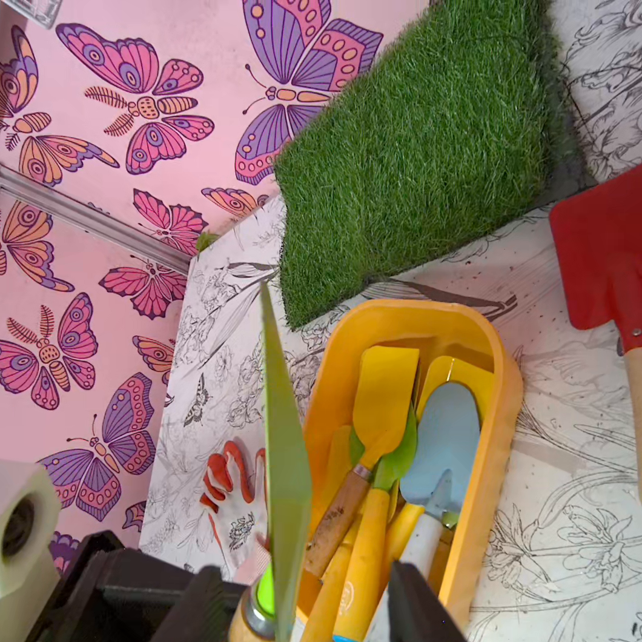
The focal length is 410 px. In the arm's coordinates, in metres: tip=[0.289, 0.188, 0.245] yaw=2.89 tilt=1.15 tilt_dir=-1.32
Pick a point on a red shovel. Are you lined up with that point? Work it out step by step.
Red shovel: at (628, 252)
Going straight down, the gripper lands at: (609, 583)
Error right in the picture ≈ 0.065 m
Error up in the picture ≈ 0.177 m
Picture right, in the arm's axes = (cos(yaw), sin(yaw)) = (cos(2.89), sin(2.89)) = (-0.969, 0.249)
Picture up, in the arm's axes = (-sin(yaw), cos(yaw)) = (-0.249, -0.969)
Move = error right · picture right + error up · picture up = 0.065 · (-0.969, 0.249) + 0.177 · (-0.249, -0.969) = (-0.107, -0.155) m
New position = tip + move = (0.289, 0.188) + (-0.107, -0.155) = (0.182, 0.033) m
Distance to move = √((-0.107)² + (-0.155)²) = 0.188 m
Lined up (within 0.02 m)? 0.188 ≥ 0.02, so no
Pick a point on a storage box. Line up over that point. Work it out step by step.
Storage box: at (499, 409)
Going straight down, the gripper lands at: (609, 583)
Error right in the picture ≈ -0.017 m
Error up in the picture ≈ 0.089 m
Picture right, in the arm's axes = (cos(yaw), sin(yaw)) = (cos(2.89), sin(2.89)) = (-0.969, 0.249)
Picture up, in the arm's axes = (-sin(yaw), cos(yaw)) = (-0.249, -0.969)
Move = error right · picture right + error up · picture up = -0.017 · (-0.969, 0.249) + 0.089 · (-0.249, -0.969) = (-0.006, -0.090) m
New position = tip + move = (0.289, 0.188) + (-0.006, -0.090) = (0.283, 0.098) m
Distance to move = √((-0.006)² + (-0.090)²) = 0.090 m
Already lined up (within 0.02 m)? 0.090 ≥ 0.02, so no
